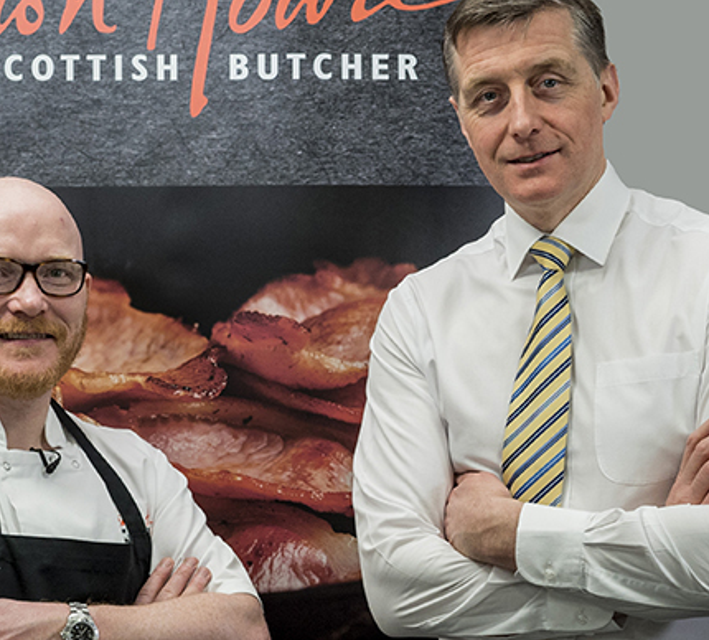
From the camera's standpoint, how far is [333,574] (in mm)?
3030

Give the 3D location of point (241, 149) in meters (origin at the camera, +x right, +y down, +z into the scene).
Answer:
(-0.30, -0.46, 3.02)

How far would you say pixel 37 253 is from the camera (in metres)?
2.33

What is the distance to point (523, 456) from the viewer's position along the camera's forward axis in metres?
2.19

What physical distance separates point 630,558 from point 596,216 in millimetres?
695

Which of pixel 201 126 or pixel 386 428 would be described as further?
pixel 201 126

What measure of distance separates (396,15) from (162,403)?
1.21m

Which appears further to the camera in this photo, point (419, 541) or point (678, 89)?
point (678, 89)

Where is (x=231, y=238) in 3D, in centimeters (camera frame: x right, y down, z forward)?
(-33, -22, 302)

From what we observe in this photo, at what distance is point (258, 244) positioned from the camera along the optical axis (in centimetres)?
302

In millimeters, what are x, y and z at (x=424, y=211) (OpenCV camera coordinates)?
(187, -290, 3047)

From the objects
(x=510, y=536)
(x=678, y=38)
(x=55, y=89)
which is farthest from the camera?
(x=678, y=38)

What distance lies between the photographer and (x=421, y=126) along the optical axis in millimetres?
3054

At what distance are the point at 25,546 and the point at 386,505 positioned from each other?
727 millimetres

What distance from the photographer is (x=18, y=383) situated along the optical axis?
7.53 feet

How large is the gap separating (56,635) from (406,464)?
29.1 inches

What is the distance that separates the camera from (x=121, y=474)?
8.20 ft

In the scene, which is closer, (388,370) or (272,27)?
(388,370)

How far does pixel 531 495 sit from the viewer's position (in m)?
2.16

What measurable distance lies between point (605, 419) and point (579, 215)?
1.38ft

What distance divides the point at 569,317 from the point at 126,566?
1052 mm

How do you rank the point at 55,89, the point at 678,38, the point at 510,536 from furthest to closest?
the point at 678,38 > the point at 55,89 > the point at 510,536

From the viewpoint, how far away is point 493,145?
7.33 feet
